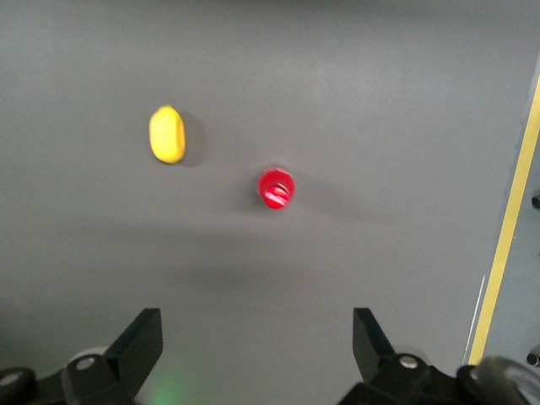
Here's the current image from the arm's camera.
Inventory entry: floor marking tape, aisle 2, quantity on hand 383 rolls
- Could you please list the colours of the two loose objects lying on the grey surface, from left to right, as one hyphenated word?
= Yellow-red
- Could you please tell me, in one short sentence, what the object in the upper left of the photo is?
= It is a smooth, yellow, oblong object, a bit like a lemon.
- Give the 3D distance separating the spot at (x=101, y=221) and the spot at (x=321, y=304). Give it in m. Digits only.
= 0.419
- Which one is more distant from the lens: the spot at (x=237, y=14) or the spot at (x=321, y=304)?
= spot at (x=321, y=304)
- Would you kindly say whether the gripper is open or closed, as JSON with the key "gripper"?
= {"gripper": "open"}
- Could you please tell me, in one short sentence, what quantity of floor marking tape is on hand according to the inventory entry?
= There are 383 rolls on hand.
